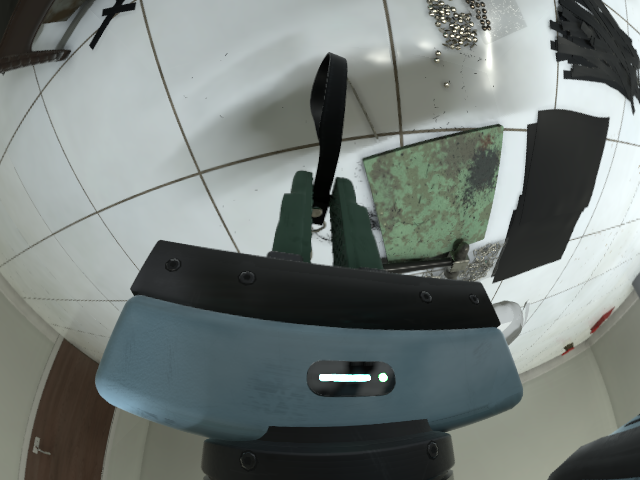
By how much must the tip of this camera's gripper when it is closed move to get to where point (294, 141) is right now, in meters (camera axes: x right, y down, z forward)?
(-0.035, -0.100, 0.163)

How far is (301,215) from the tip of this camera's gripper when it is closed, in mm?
49

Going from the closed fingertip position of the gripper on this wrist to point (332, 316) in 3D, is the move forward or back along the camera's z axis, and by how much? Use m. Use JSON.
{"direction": "back", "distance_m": 0.093}

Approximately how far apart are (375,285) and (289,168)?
0.988ft

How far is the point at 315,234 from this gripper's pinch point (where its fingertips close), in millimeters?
271

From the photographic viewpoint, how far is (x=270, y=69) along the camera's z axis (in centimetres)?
24.7

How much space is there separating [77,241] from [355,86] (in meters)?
0.733

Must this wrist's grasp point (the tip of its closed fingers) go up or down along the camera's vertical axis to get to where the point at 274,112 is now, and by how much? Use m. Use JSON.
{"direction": "up", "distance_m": 0.132}

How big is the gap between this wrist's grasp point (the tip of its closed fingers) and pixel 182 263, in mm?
106

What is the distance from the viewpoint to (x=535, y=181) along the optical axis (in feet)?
1.078

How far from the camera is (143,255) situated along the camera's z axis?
45.6 cm

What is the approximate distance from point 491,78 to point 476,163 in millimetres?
134

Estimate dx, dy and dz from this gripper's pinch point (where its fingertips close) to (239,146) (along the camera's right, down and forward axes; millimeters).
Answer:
(-113, -98, 165)

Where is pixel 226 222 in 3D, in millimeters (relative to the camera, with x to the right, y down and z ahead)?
(-160, -30, 401)

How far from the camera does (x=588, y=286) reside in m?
0.607

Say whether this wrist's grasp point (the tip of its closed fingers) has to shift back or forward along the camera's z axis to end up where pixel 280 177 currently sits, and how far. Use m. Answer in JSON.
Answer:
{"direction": "forward", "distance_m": 0.199}

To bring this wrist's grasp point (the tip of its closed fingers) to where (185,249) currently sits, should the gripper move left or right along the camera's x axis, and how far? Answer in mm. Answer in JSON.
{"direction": "left", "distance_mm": 38}

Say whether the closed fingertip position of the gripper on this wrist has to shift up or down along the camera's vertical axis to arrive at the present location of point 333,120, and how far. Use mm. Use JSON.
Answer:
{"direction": "up", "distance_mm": 38}

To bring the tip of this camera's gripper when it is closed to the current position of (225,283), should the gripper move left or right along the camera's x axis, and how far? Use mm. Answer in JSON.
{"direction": "left", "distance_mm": 24}

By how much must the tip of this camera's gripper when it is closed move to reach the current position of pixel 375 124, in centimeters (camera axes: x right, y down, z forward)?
(7.2, -12.0, 14.6)
